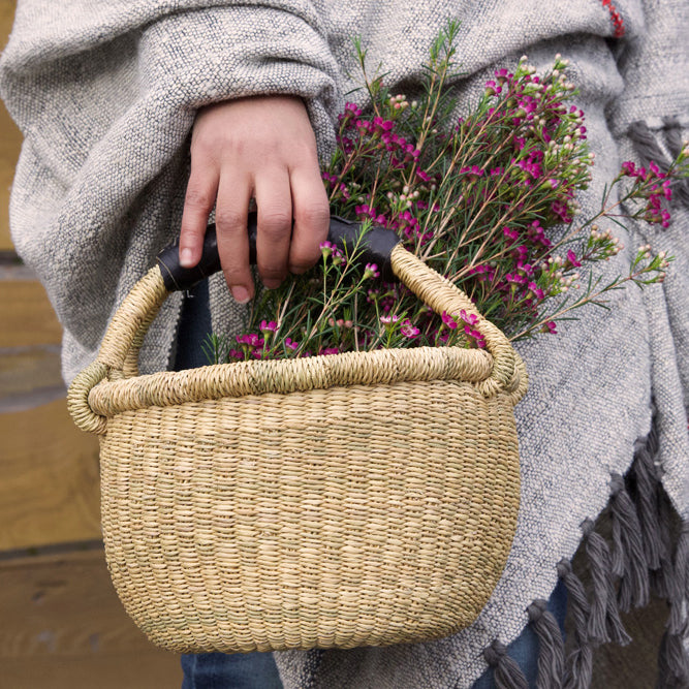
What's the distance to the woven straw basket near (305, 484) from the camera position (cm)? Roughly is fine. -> 54 cm or so.
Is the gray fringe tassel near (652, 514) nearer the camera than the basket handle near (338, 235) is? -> No.
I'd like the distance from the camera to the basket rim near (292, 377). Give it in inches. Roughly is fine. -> I'd say 21 in.
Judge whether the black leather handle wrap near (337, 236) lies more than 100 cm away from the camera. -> No.
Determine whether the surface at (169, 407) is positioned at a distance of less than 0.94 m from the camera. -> Yes.
